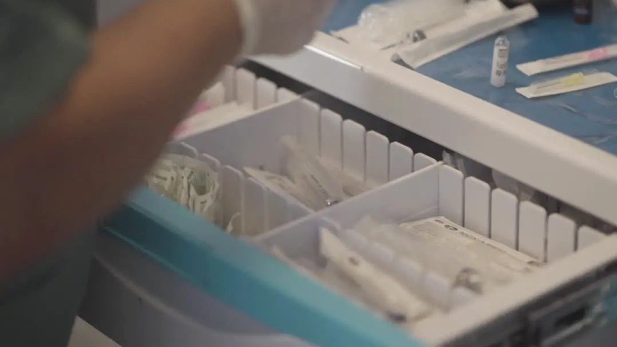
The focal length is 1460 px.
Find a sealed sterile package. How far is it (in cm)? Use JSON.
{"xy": [452, 252], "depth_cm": 134.7}
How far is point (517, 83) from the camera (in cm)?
144.6
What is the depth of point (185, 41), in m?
1.026
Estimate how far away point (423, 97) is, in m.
1.400
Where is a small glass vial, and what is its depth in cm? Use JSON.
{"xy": [499, 62], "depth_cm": 143.2}
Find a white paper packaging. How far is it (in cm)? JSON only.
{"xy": [463, 34], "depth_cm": 154.4}
